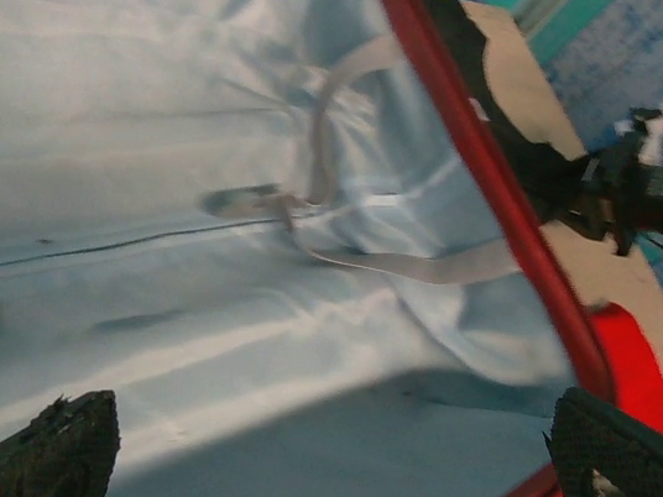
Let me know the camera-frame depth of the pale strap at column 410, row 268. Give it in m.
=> 0.328
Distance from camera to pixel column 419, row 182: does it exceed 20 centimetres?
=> yes
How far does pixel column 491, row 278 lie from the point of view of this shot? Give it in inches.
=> 12.3
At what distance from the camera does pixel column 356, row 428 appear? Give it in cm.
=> 30.9
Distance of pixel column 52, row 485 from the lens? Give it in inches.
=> 3.0
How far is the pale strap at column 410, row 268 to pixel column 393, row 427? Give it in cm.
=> 10.4
